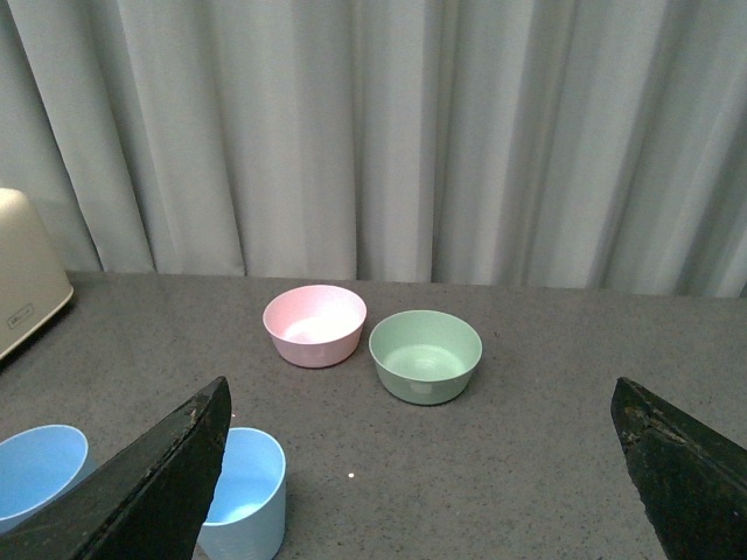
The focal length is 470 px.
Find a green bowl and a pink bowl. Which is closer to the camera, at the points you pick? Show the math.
Green bowl: at (426, 352), depth ≈ 54.4 cm
Pink bowl: at (312, 321), depth ≈ 60.1 cm
Comparison: 54.4 < 60.1
Closer: green bowl
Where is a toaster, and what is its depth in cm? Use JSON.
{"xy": [35, 285], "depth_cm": 56.9}
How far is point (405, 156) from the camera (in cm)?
61.5
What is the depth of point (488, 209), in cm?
66.1
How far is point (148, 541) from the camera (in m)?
0.070
